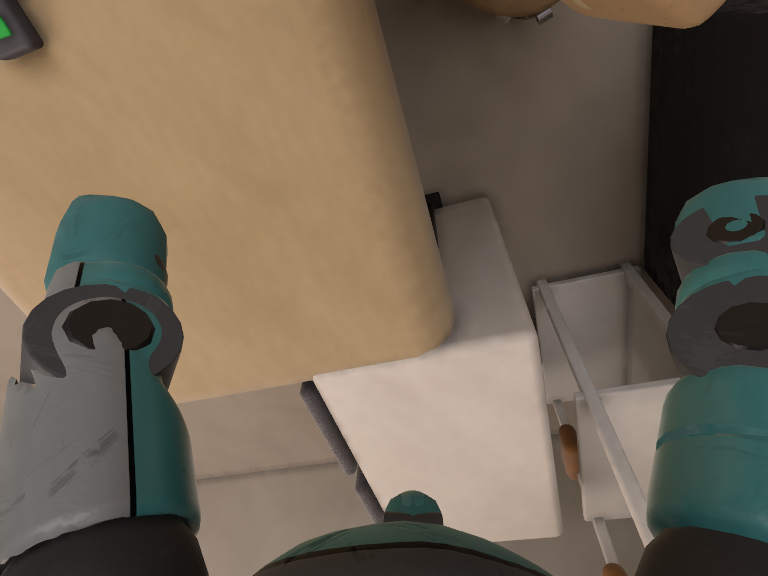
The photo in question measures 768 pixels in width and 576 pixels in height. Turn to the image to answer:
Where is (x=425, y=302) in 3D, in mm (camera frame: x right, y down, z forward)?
(77, 27, 800)

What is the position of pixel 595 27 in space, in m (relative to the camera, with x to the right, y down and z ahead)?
(0.549, -0.677, 1.116)

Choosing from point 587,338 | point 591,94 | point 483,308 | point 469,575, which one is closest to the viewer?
point 469,575

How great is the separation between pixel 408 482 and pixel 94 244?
45.18 inches

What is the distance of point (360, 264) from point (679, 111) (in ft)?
3.015

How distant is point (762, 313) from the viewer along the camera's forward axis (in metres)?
0.065

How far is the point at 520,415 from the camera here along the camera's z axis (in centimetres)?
93.7

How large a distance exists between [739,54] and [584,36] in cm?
41.1

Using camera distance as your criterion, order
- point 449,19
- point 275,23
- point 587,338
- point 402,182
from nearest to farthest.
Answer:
point 275,23 → point 402,182 → point 449,19 → point 587,338

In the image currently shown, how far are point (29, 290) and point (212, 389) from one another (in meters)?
0.394

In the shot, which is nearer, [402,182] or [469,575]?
[469,575]

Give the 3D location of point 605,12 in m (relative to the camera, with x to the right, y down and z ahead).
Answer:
(0.238, -0.295, 0.461)

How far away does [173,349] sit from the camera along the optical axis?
75 millimetres

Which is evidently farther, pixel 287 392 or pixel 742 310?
pixel 287 392

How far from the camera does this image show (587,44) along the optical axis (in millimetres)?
1139

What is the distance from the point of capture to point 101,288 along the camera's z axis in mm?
77

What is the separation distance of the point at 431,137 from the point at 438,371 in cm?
75.4

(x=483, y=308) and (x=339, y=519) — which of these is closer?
(x=483, y=308)

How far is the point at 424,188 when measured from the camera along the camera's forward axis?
139.0 centimetres

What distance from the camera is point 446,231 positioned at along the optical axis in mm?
1254

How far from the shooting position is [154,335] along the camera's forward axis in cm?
7.5

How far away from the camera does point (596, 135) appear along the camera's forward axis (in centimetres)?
126.6

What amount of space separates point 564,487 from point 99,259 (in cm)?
209.6
